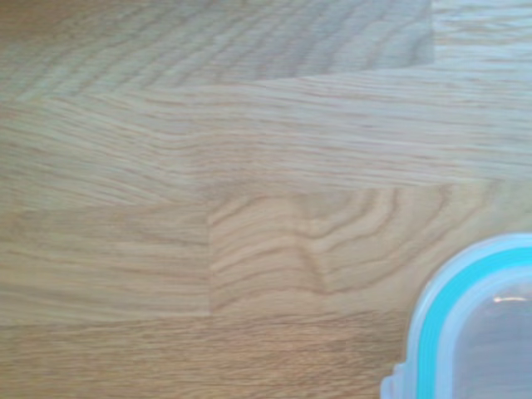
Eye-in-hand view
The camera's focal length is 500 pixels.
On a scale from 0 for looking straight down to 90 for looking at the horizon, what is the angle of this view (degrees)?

8 degrees

